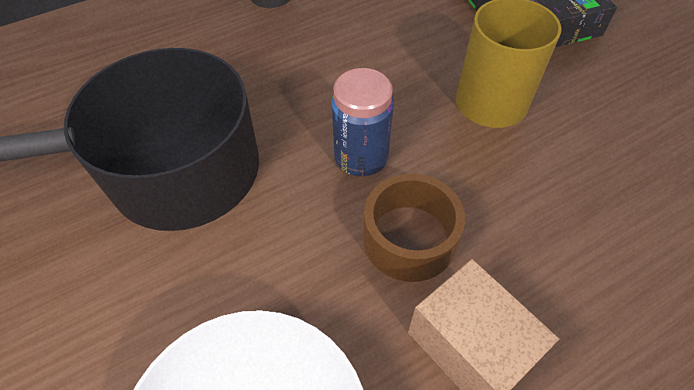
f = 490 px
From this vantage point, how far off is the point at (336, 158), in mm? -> 530
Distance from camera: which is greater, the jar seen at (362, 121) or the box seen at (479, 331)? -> jar
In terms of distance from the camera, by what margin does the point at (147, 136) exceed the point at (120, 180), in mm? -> 140
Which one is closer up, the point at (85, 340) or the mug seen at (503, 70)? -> point at (85, 340)
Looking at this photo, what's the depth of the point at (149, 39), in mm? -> 670
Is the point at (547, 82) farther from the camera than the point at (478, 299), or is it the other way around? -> point at (547, 82)
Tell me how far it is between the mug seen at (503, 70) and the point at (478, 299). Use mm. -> 249
